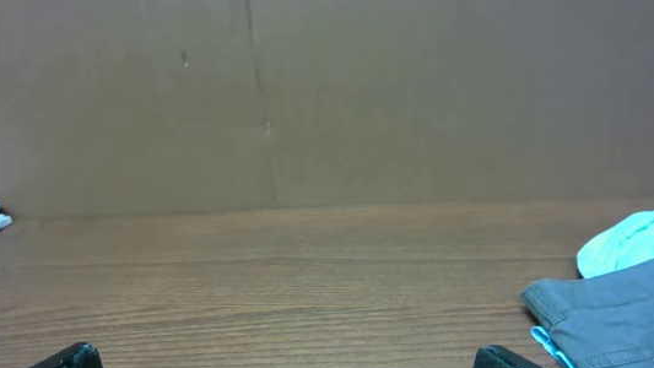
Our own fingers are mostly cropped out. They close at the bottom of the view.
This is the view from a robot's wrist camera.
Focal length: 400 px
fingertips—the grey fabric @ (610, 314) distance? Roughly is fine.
0.35 m
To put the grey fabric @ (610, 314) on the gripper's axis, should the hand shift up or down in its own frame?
down
